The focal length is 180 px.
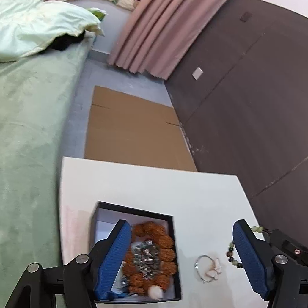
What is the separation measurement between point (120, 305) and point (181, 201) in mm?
216

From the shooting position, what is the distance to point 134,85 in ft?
4.874

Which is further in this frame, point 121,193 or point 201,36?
point 201,36

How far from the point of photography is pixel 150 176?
342 mm

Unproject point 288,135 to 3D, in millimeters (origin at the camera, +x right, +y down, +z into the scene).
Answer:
(578, -99, 643)

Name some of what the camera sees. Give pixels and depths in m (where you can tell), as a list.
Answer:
- chunky brown seed bracelet (167,254)
- black box (134,212): 0.221 m
- white table (202,193): 0.376 m
- little silver ring bracelet (208,267)

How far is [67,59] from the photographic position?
0.491m

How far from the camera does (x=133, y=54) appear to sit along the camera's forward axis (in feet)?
4.540

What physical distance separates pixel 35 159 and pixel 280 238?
1.172 feet

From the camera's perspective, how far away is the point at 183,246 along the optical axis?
274 mm

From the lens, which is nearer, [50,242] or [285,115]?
[50,242]

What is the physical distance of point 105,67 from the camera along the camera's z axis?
145.8 cm

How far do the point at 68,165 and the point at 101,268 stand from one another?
9.39 inches

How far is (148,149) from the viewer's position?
1.061 metres

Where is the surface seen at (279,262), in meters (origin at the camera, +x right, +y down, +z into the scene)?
(0.055, 0.048, 0.056)

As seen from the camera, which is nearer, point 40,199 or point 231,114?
point 40,199

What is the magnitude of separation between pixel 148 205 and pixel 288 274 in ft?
0.859

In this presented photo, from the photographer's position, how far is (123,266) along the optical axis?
19.2cm
